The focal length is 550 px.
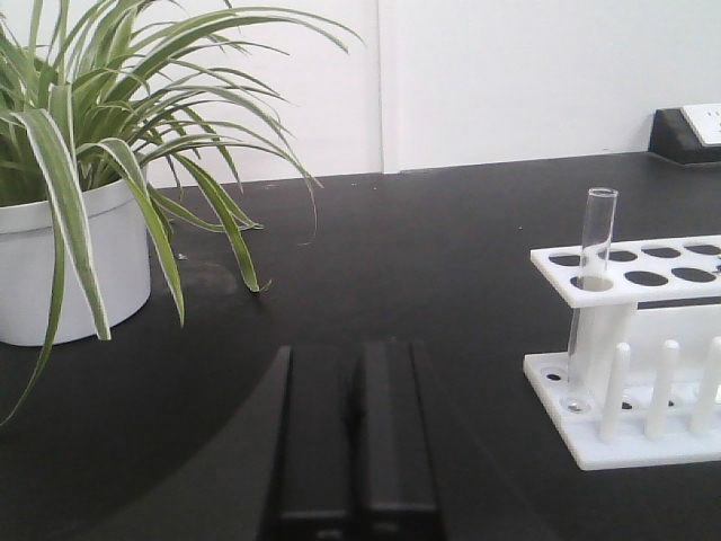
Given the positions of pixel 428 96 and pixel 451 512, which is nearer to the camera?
pixel 451 512

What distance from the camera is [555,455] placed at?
13.17 inches

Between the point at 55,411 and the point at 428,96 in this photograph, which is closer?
the point at 55,411

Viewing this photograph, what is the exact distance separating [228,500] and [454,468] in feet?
0.099

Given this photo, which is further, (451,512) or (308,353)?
(308,353)

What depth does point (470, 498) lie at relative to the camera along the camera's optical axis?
0.228ft

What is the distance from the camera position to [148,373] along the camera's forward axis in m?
0.426

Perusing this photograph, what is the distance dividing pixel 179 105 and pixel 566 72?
0.625 metres

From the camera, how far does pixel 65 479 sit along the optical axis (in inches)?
13.16

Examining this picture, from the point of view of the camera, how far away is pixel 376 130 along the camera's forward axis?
86.9 cm

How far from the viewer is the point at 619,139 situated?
0.918 meters

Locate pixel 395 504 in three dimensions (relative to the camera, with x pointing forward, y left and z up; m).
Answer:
(0.071, -0.006, -0.033)

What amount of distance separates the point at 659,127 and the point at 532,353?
0.649m

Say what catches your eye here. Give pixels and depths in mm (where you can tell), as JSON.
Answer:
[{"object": "rack", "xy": [631, 361]}, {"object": "potted plant", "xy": [79, 214], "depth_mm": 308}]

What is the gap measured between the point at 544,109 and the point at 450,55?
17.9 cm

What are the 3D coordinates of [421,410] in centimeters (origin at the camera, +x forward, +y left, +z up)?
(9.0, -1.2, -2.6)

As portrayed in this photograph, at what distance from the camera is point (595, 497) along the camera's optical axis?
0.306 metres

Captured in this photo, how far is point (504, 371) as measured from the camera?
40.9cm
